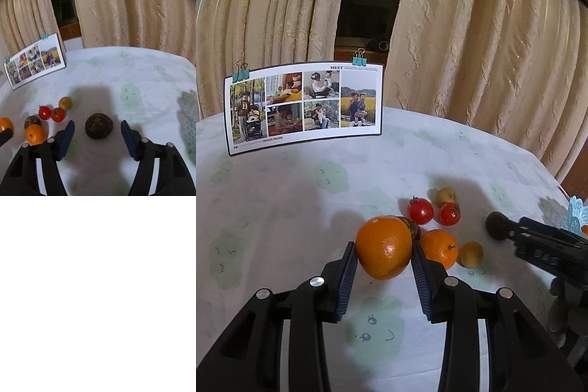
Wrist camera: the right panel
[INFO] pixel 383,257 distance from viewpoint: 4.0 in
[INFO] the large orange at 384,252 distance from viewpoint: 4.0 in
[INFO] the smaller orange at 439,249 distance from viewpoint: 5.9 in
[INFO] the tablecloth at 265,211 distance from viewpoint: 6.8 in
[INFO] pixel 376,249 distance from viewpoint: 4.0 in
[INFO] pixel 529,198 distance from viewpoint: 11.9 in
